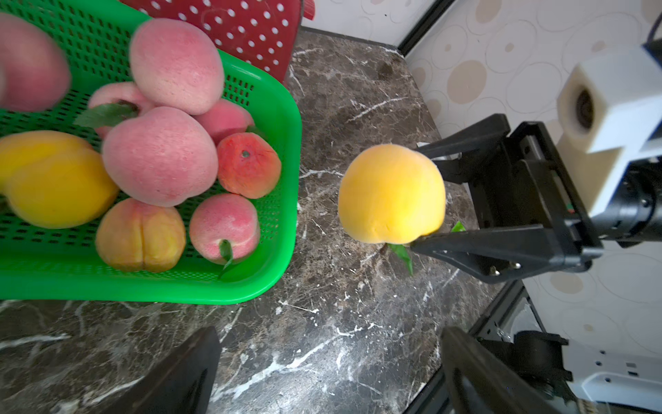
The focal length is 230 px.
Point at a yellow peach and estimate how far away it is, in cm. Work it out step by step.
Pixel: (392, 193)
Edge pixels: (339, 191), (445, 197)
Size in pixels = √((445 - 339)² + (197 - 191)²) = 106 px
True size ≈ 7.4 cm
Depth = focal length × true size / size in pixels = 230 × 7.4 / 106 = 16.1 cm
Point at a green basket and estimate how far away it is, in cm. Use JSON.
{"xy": [290, 161], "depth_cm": 28.5}
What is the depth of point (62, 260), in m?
0.225
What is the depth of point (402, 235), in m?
0.152
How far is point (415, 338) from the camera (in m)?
0.419
